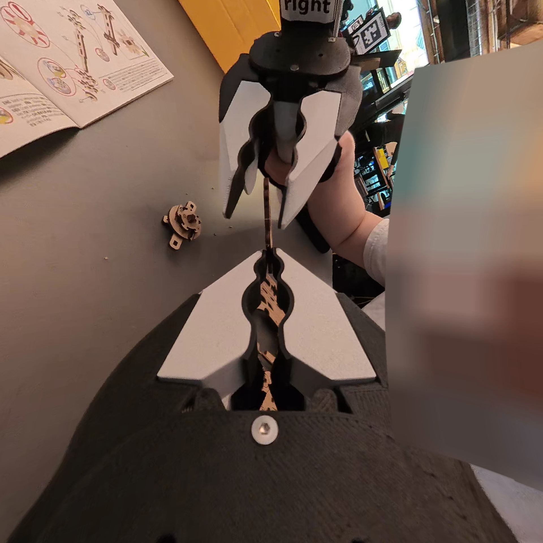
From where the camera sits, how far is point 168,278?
0.180 meters

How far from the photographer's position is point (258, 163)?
7.71 inches

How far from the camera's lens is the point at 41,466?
10.3 cm

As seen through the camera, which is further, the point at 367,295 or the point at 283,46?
the point at 367,295

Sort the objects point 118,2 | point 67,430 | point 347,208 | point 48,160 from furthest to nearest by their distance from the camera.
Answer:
point 347,208, point 118,2, point 48,160, point 67,430

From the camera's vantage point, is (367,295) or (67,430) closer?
(67,430)

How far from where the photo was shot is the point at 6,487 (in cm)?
9.4

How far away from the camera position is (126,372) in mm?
66

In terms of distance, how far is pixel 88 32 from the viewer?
18.5cm

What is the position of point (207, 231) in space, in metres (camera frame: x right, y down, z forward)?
(-0.065, -0.041, 0.229)

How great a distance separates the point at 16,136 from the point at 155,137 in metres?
0.112

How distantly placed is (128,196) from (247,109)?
0.354 feet

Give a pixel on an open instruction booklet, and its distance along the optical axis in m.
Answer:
(73, 73), 0.164 m

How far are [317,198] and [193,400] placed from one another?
380 millimetres

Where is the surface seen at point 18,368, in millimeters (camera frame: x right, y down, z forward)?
(-117, 45, 106)

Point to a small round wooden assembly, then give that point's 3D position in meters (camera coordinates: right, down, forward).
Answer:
(182, 223), at (-0.072, -0.039, 0.185)

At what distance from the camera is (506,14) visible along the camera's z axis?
146.56 inches

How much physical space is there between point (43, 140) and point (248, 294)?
0.538 feet

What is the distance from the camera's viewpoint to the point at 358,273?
1.252m
